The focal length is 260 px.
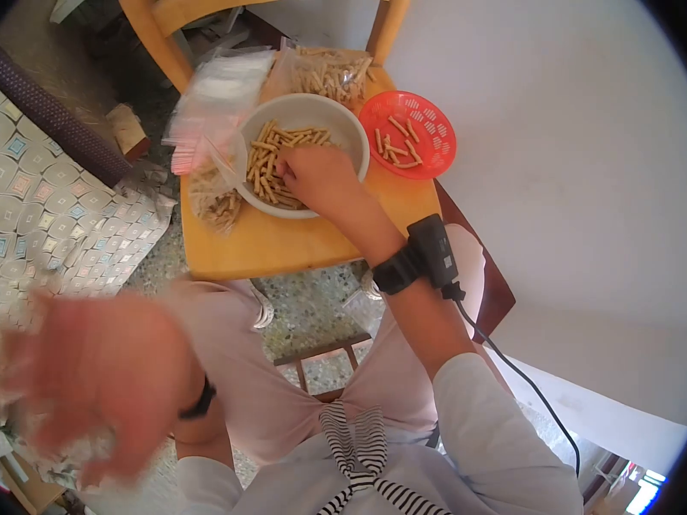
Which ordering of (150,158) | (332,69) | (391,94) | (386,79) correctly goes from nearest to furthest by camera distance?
1. (332,69)
2. (391,94)
3. (386,79)
4. (150,158)

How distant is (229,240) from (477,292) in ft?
1.215

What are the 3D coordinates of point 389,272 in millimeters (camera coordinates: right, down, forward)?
(48, 15, 271)

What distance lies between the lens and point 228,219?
0.358m

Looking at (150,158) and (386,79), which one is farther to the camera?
(150,158)

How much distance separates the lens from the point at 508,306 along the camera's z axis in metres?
0.716

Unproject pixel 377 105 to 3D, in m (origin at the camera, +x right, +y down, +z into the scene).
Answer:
(0.059, -0.251, 0.381)

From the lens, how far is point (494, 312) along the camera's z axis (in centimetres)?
68.8

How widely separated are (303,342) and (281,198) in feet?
1.842

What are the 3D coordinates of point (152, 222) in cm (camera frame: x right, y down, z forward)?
(-54.0, -9.9, 59.9)

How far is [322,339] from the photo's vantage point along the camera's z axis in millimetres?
806

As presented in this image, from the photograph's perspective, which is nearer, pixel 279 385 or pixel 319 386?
pixel 279 385

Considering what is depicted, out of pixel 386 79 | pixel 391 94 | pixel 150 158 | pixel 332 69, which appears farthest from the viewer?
pixel 150 158

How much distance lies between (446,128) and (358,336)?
652mm

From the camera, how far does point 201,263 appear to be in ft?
1.228

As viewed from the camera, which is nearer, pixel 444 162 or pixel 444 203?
pixel 444 162

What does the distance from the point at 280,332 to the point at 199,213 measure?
1.819 feet

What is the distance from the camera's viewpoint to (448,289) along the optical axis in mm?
258

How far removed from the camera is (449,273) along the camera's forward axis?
252mm

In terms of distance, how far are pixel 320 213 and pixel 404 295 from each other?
5.08 inches

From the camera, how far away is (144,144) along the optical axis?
35.8cm

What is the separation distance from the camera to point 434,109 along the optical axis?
0.392 metres

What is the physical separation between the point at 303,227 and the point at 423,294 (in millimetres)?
207
